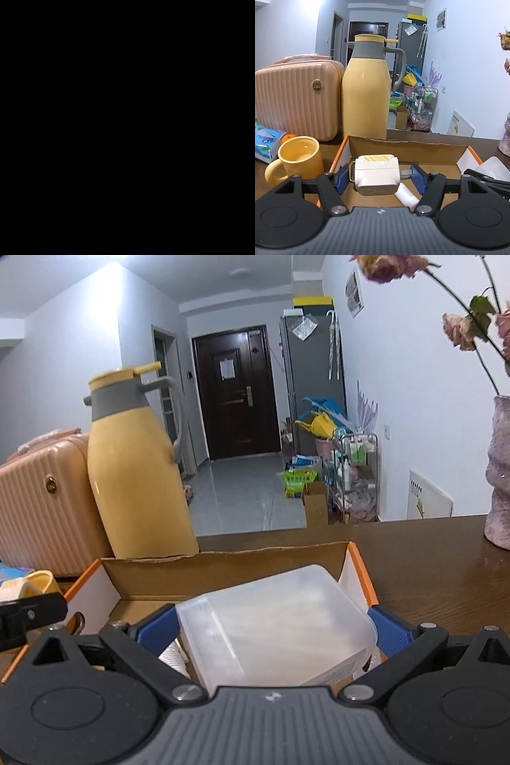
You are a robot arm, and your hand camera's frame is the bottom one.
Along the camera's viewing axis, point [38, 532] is 40.3 cm out.
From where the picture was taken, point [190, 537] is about 45.2 cm away.
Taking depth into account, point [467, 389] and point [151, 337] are 326.8 cm apart.
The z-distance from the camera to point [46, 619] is 11.7 cm.
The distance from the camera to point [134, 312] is 237.7 cm.
